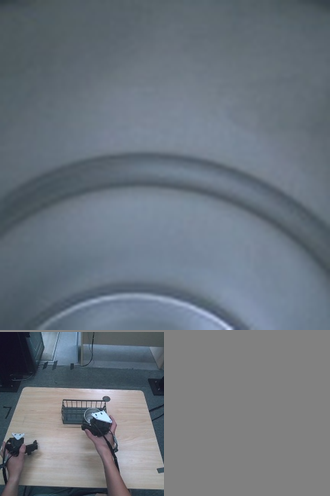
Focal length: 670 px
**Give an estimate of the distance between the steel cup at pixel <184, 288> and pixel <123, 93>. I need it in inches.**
1.5 inches.

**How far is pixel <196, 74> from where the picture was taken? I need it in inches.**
3.4 inches.

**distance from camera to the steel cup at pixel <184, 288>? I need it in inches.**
4.3 inches.

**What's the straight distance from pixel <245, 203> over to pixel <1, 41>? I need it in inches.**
1.6 inches.

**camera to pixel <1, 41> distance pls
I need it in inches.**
3.0 inches.

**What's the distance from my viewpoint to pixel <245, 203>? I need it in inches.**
3.7 inches.

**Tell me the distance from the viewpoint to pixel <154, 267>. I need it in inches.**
4.2 inches.

